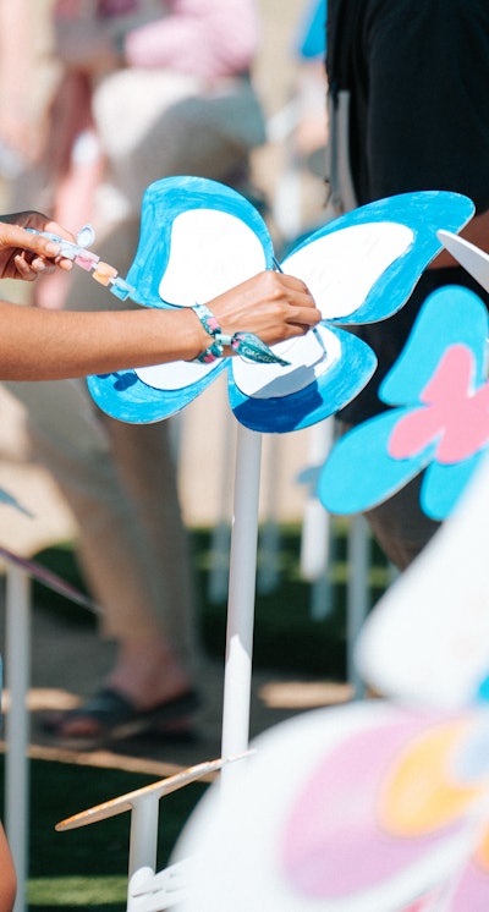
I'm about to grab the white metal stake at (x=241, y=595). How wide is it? Best guess: 0.02 meters.
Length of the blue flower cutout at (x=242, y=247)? About 0.39 meters, I think.
